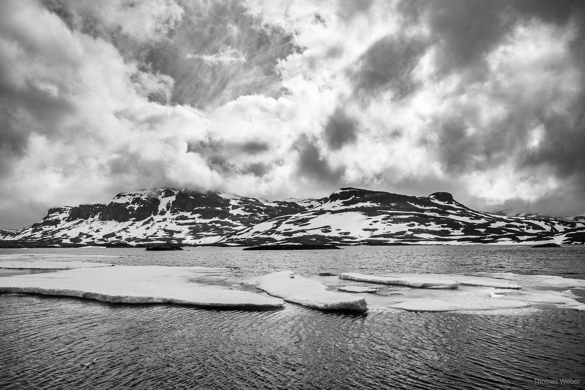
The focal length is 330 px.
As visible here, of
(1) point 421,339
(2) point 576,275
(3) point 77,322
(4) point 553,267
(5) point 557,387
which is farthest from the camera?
(4) point 553,267

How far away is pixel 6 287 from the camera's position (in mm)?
33188

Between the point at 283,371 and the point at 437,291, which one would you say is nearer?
the point at 283,371

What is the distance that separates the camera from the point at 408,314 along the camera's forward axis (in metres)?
24.1

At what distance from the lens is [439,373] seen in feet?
45.8

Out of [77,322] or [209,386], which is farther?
[77,322]

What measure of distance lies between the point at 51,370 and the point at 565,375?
21342mm

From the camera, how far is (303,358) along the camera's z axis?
15594 millimetres

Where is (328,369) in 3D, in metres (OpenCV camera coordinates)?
(1.55, 7.59, 14.38)

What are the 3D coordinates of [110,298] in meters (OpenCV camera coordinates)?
(-15.65, 8.86, 28.44)

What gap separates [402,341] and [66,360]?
54.0 feet

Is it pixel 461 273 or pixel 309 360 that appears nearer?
pixel 309 360

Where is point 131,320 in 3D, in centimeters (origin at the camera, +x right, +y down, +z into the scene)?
(-1090, 846, 2236)

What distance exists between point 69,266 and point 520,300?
244 feet

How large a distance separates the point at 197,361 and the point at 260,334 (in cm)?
480

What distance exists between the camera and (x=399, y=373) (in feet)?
45.8

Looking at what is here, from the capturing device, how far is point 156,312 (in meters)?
24.8

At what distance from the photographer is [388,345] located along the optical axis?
1728cm

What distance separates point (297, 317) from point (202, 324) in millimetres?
6415

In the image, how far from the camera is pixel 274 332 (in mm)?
19453

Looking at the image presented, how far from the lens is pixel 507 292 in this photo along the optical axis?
3253cm

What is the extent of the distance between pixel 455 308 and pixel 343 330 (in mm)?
10548

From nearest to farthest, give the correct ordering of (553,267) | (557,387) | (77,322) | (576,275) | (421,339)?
(557,387)
(421,339)
(77,322)
(576,275)
(553,267)
